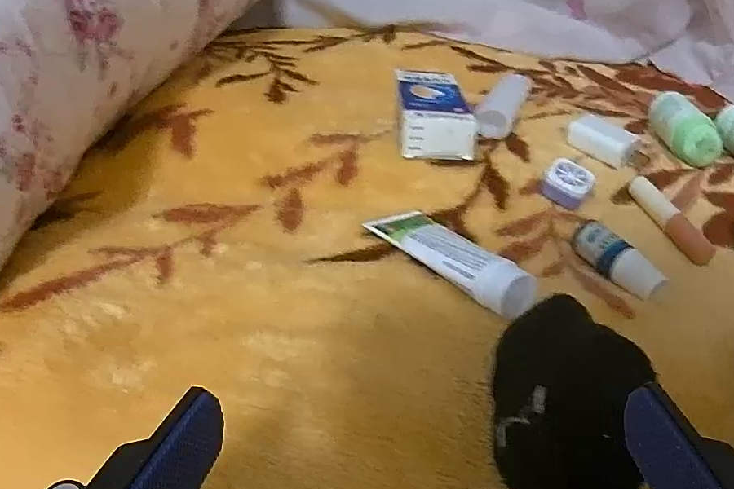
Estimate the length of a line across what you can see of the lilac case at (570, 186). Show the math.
Real span ≈ 3.3 cm
Edge pixels: (545, 171), (588, 196)
Apparent span = √((588 - 545)² + (196 - 171)²) = 50 px
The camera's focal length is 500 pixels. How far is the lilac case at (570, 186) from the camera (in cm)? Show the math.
Distance = focal length · real span / apparent span = 500 · 3.3 / 50 = 33.0 cm
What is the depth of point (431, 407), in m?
0.178
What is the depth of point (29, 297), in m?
0.190
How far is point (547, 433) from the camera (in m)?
0.123
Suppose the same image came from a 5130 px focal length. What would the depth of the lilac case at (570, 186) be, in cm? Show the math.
Distance = focal length · real span / apparent span = 5130 · 3.3 / 50 = 338.6 cm
